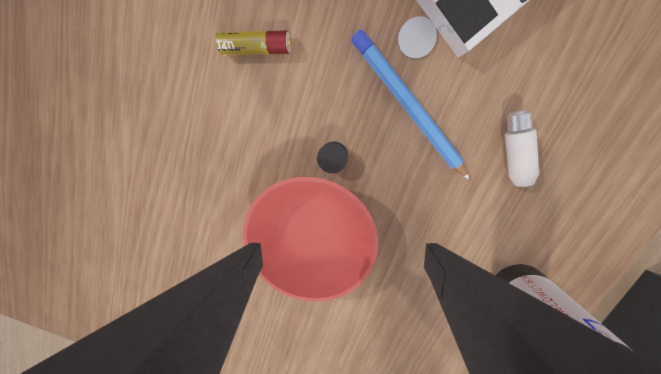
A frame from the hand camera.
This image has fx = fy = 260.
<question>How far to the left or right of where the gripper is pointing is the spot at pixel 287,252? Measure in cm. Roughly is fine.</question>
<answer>5 centimetres left</answer>
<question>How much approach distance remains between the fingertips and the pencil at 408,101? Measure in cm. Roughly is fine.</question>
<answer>Around 7 centimetres</answer>
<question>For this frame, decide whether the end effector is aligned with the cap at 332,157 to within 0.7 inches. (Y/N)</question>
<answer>N</answer>
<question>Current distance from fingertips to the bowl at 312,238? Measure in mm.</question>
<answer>Around 92 millimetres</answer>
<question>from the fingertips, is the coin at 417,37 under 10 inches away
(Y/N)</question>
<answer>Y</answer>
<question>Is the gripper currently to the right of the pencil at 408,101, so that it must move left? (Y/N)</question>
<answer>N</answer>
